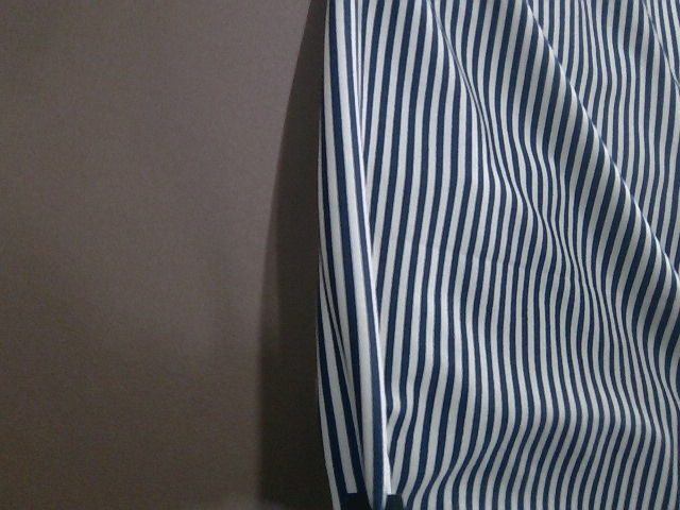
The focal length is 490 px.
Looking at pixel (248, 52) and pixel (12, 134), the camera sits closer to pixel (12, 134).
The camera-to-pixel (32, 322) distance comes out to 15.0 cm.
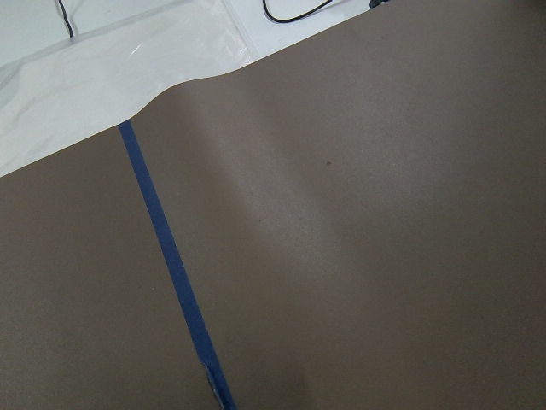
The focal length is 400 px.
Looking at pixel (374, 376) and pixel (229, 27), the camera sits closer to pixel (374, 376).
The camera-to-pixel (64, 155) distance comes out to 31.1 cm.
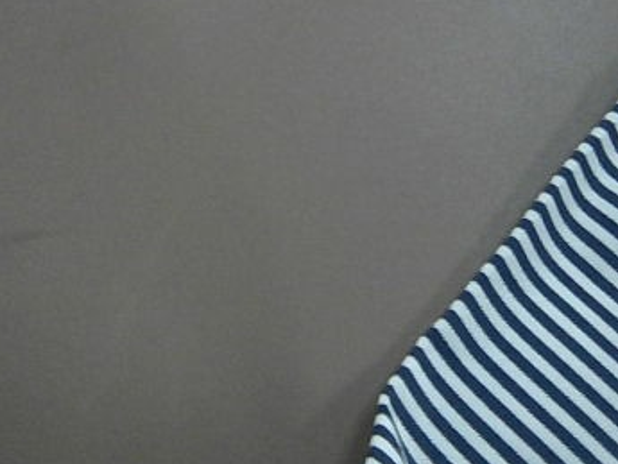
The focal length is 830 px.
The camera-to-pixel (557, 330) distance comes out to 20.8 cm.
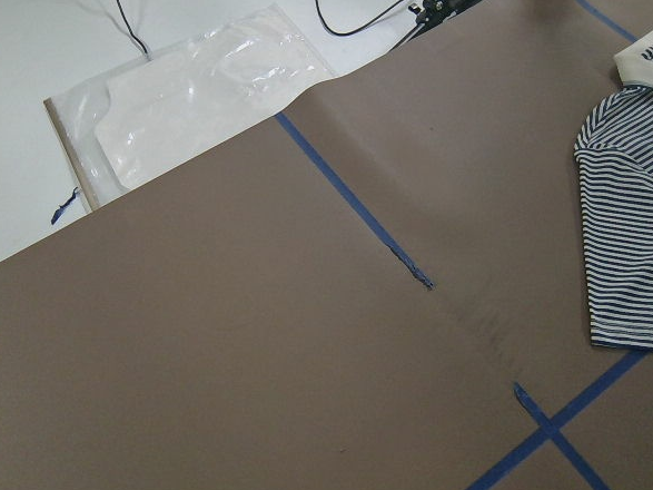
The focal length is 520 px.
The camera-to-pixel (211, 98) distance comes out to 71.5 cm.
